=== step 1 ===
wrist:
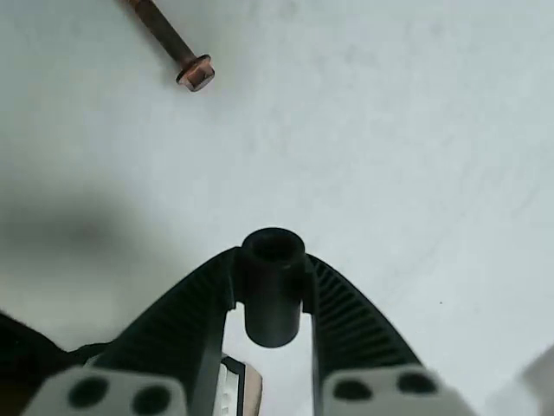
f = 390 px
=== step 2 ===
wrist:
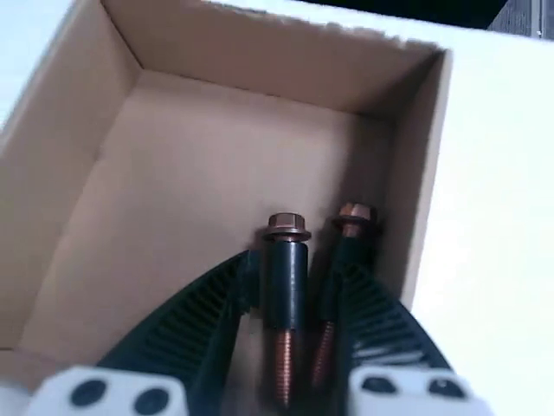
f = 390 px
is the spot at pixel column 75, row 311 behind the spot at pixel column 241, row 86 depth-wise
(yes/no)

No.

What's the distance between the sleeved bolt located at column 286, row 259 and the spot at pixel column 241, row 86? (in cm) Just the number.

10.4

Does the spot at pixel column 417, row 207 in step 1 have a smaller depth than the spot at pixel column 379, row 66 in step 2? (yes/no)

No.

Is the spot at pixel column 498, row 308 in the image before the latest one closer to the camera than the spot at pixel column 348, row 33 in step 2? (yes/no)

No.

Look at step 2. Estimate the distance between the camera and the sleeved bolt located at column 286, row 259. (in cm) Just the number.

15.6

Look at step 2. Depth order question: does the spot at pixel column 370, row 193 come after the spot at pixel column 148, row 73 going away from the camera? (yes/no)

No.

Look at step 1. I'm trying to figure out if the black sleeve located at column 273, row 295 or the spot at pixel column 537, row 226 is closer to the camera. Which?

black sleeve located at column 273, row 295

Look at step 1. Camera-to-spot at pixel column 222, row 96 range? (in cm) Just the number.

20.7

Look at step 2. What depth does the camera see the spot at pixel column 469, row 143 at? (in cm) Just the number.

20.1

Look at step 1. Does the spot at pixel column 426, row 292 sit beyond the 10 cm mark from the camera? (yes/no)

Yes.

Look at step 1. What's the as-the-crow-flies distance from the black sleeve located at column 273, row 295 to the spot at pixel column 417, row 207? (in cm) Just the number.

13.6

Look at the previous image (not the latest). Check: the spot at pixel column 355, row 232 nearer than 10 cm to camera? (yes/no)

No.

